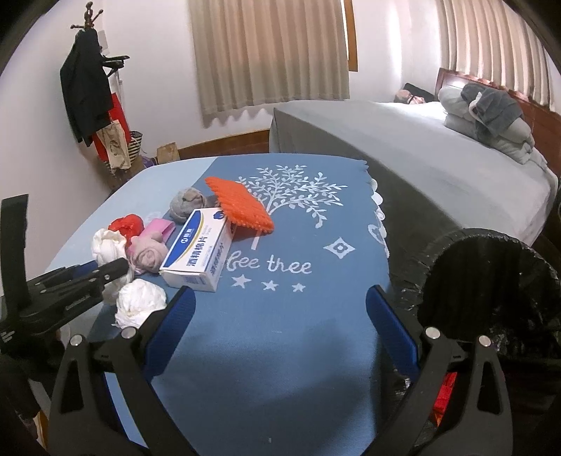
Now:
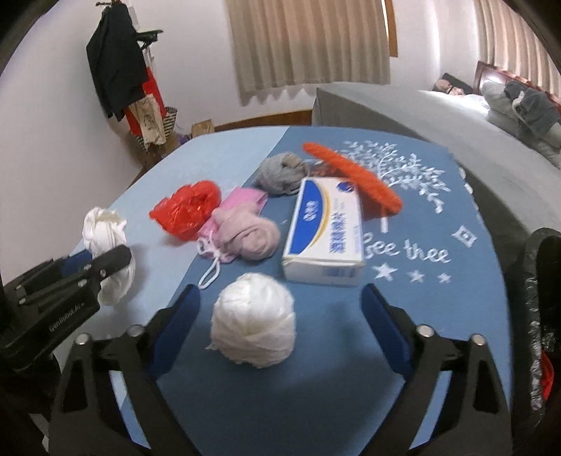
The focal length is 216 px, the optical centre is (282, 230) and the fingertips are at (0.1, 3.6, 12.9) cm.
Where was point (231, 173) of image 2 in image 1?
[159, 205]
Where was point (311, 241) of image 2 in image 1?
[178, 257]
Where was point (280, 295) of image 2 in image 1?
[153, 293]
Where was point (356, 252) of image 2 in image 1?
[202, 265]
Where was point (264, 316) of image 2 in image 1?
[138, 304]
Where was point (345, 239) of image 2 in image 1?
[199, 256]
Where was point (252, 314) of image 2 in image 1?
[131, 302]
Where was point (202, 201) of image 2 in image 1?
[127, 230]
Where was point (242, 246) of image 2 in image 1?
[142, 262]
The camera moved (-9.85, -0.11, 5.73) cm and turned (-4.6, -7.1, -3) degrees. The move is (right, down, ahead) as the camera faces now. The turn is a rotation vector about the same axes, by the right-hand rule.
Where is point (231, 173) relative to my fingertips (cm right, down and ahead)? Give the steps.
Match in image 1: (159, 205)
Lens distortion: too large to triangulate
Depth ≈ 30.5 cm
Right of the camera ≈ -7.5 cm
Down from the camera ≈ -8.4 cm
Offset = (right, down, depth) - fingertips = (-7.5, -8.4, 30.5) - (0.1, 3.6, 12.9) = (-7.6, -12.0, 17.6) cm
If I closed now, would that point be between the fingertips? no
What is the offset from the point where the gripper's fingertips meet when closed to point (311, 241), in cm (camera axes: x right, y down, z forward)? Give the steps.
Match in image 1: (178, 257)
Lens distortion: too large to triangulate
Depth ≈ 14.9 cm
Right of the camera = (x - centre x) * depth / focal length = (311 - 282) * 14.9 / 216 = 2.0 cm
Down from the camera = (y - centre y) * depth / focal length = (241 - 230) * 14.9 / 216 = 0.8 cm
Offset = (right, down, depth) - fingertips = (2.0, 0.8, 14.9) - (0.1, 3.6, 12.9) = (1.9, -2.8, 2.0) cm
If I closed now, would that point be between the fingertips? no
